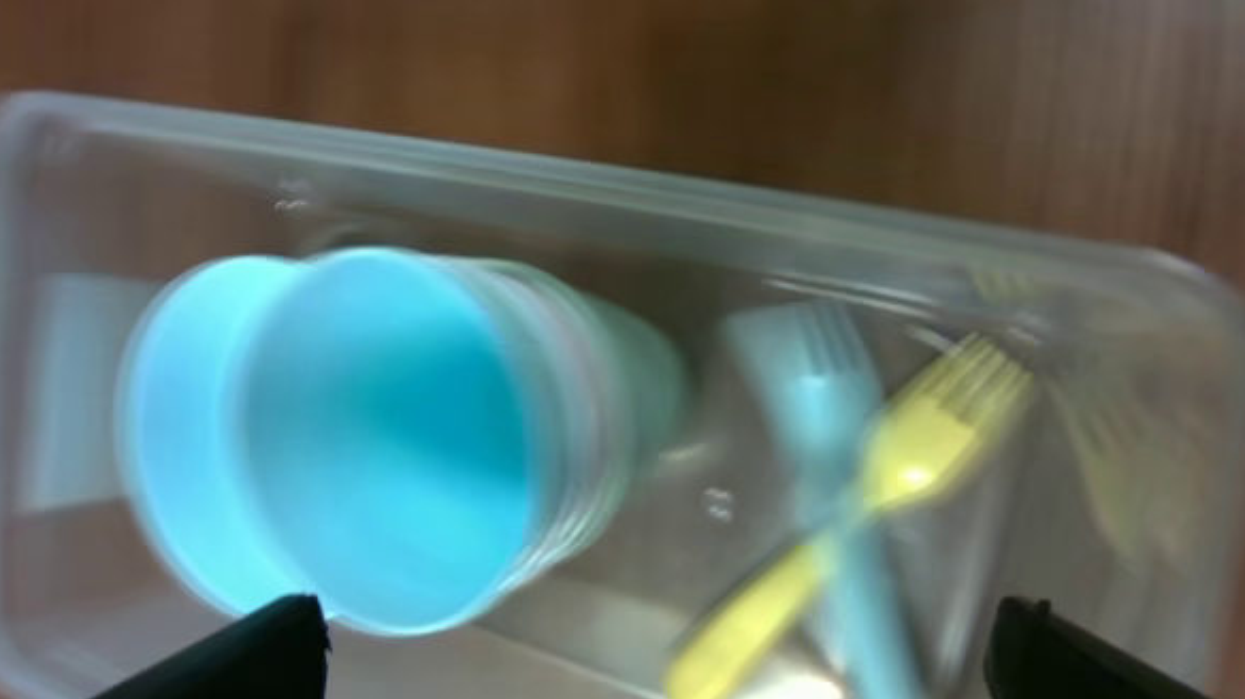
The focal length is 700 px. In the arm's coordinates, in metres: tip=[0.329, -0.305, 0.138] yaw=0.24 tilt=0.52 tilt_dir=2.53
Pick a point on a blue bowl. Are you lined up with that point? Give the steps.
Blue bowl: at (386, 440)
Going straight down, the gripper lands at: (811, 458)
Offset right in the image ≈ -0.083 m
Offset up in the image ≈ 0.015 m
Image right, in the arm's axes = (cos(yaw), sin(yaw)) = (cos(0.24), sin(0.24)) = (0.971, 0.238)
Image up, in the arm's axes = (-sin(yaw), cos(yaw)) = (-0.238, 0.971)
Move = offset right × image right + offset up × image up = -0.083 × (0.971, 0.238) + 0.015 × (-0.238, 0.971) = (-0.084, -0.005) m
Goal = tip + move = (0.329, -0.305) + (-0.084, -0.005) = (0.245, -0.310) m
Distance to move = √((-0.084)² + (-0.005)²) = 0.084 m
Lined up (within 0.02 m)? 0.084 ≥ 0.02, so no
